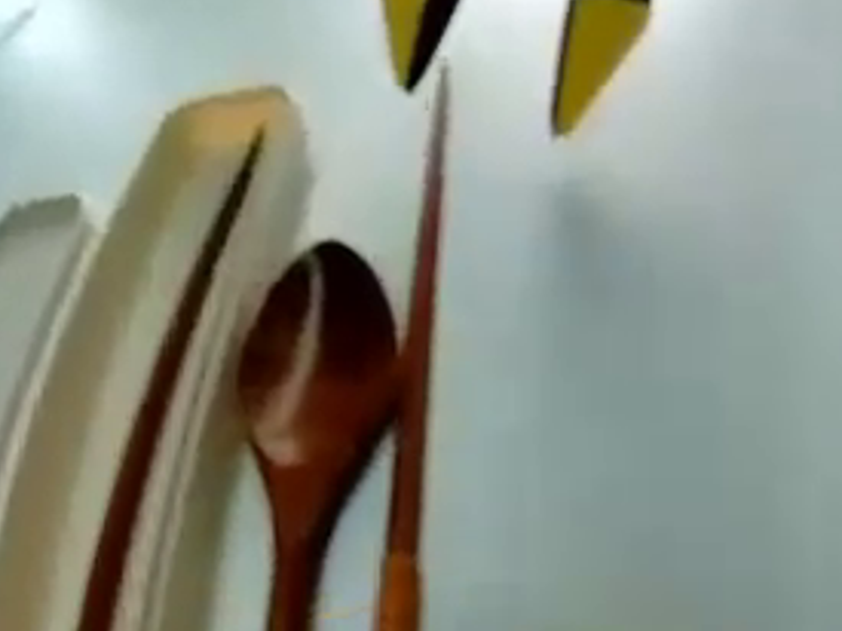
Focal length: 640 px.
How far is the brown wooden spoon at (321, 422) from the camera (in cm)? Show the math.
Physical size ≈ 8.2 cm
Endpoints: (321, 243), (321, 583)
Size in pixels = 583 - 243 = 340 px
Distance from the camera = focal length × physical size / size in pixels = 640 × 8.2 / 340 = 15.4 cm
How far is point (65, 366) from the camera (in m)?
0.156
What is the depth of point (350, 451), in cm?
14.1
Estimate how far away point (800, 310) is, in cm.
15.2
